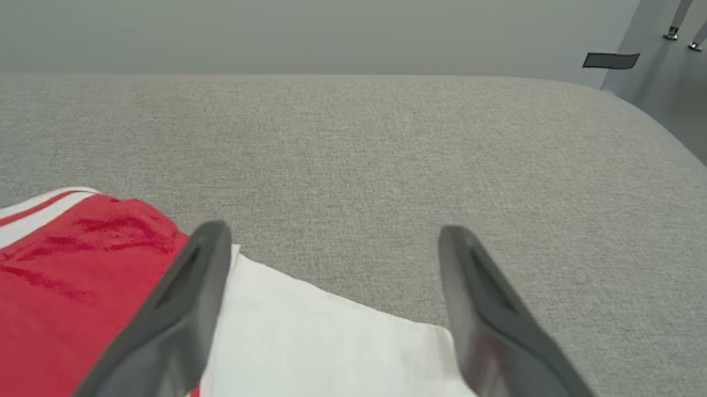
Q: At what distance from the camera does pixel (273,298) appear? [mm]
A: 233 mm
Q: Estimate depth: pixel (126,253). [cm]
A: 23.4 cm
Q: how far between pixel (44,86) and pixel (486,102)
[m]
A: 0.329 m
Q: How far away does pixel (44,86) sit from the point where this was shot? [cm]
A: 36.2 cm
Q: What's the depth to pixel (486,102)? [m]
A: 0.407 m
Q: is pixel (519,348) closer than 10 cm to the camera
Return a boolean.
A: True
